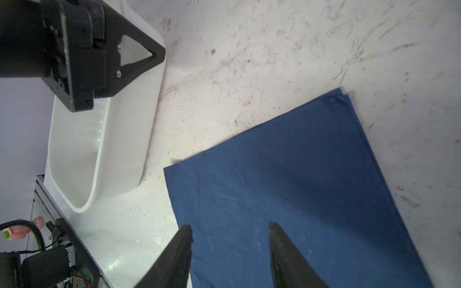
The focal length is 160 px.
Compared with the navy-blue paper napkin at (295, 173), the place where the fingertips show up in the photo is lower.
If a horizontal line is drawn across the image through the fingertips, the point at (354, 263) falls below it.
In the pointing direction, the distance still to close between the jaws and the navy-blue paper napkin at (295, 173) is 5 cm.
